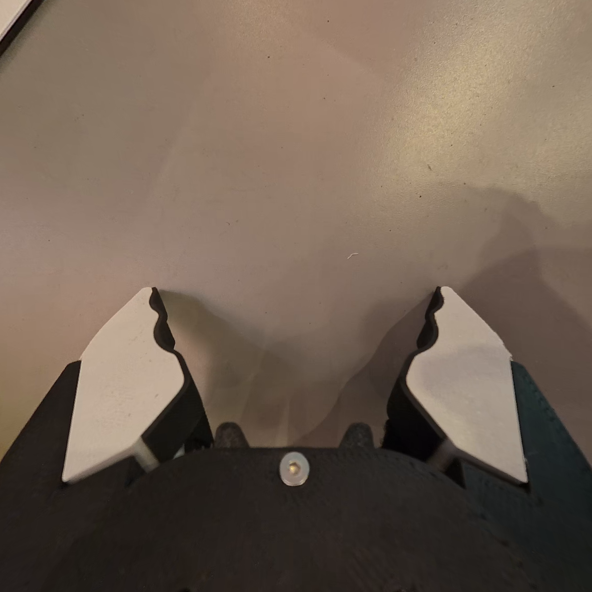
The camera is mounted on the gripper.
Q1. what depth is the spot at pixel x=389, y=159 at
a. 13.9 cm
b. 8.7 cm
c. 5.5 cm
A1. a

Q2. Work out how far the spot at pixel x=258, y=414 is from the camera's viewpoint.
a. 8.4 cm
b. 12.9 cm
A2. b

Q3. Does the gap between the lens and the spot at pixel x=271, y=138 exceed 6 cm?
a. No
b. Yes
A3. b

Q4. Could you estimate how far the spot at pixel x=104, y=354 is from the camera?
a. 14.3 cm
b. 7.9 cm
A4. b

